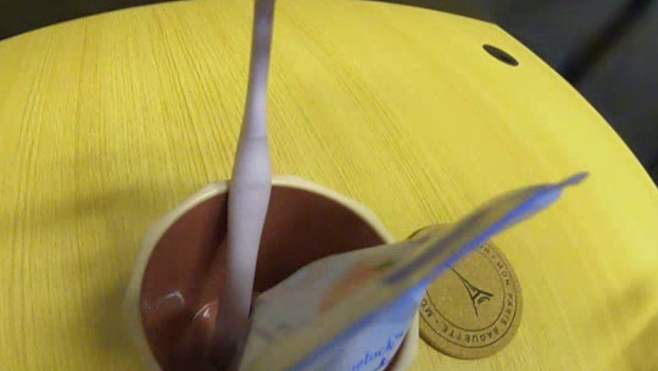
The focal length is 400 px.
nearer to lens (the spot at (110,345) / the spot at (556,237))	spot at (110,345)
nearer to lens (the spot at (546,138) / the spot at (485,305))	spot at (485,305)
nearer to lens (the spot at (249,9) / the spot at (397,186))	spot at (397,186)
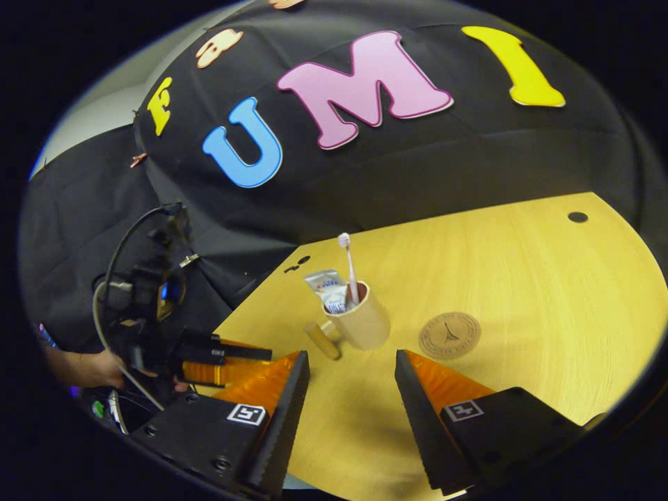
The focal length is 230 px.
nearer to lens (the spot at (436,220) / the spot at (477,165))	spot at (477,165)
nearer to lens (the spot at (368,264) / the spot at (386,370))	spot at (386,370)
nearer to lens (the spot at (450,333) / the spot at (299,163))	spot at (450,333)
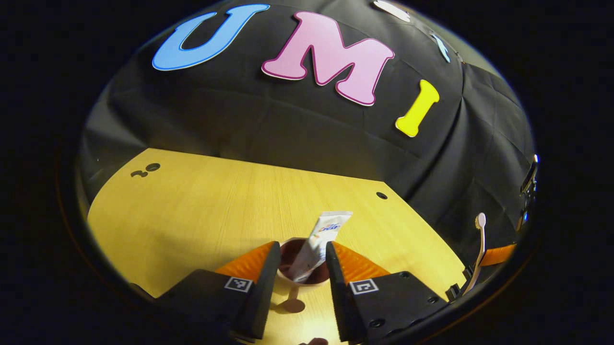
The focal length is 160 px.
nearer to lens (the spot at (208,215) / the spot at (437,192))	spot at (208,215)
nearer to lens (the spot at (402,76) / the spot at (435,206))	spot at (402,76)
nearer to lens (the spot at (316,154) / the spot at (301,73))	spot at (301,73)
